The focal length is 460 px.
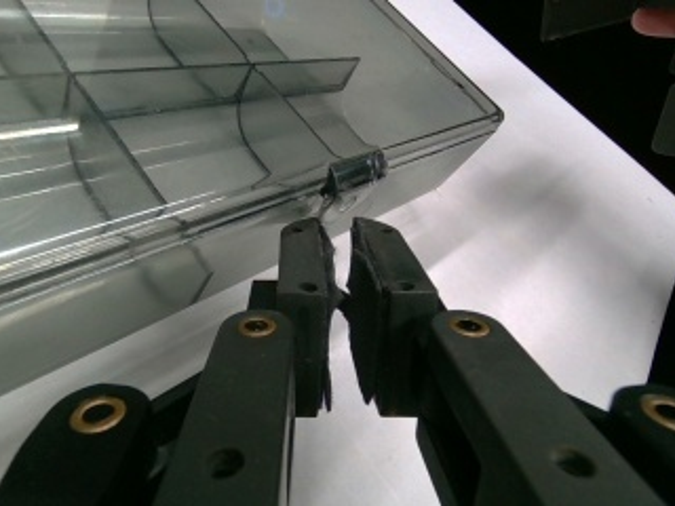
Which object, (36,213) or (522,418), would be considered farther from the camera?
(36,213)

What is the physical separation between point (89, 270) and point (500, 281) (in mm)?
170

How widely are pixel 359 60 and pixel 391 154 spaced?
0.09m

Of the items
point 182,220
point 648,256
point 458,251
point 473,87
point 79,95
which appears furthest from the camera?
point 648,256

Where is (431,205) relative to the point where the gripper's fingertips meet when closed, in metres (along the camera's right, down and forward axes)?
(0.039, -0.023, 0.091)

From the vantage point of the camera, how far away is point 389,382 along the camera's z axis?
0.07 metres

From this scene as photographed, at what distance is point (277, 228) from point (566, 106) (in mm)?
418

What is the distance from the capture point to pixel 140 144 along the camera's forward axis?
0.447 feet

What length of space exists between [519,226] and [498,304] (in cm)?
6.5

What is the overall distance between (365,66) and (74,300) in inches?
6.18

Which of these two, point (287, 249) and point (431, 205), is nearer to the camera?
point (287, 249)

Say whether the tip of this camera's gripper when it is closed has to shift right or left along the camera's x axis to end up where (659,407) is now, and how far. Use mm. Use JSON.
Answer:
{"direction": "right", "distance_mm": 37}

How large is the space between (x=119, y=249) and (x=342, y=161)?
0.04 metres

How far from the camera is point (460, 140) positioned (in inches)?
5.75

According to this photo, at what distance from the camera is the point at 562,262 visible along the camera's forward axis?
0.772ft

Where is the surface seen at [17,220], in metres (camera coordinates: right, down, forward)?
(-0.076, -0.008, 0.103)

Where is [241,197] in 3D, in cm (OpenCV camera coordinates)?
(-1.7, -1.0, 7.9)

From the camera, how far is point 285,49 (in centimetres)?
21.1

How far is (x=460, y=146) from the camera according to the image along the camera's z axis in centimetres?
15.1

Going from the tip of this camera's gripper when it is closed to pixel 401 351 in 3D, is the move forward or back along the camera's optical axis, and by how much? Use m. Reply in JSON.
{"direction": "back", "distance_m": 0.037}

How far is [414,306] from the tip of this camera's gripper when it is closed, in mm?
40

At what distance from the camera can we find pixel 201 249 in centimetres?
8.0

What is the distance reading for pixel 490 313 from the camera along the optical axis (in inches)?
7.06

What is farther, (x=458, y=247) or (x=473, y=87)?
(x=458, y=247)

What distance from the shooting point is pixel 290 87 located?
177mm

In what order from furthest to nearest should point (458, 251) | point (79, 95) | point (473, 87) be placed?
1. point (458, 251)
2. point (473, 87)
3. point (79, 95)

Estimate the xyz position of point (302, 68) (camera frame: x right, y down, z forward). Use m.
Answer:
(-0.013, -0.069, 0.170)
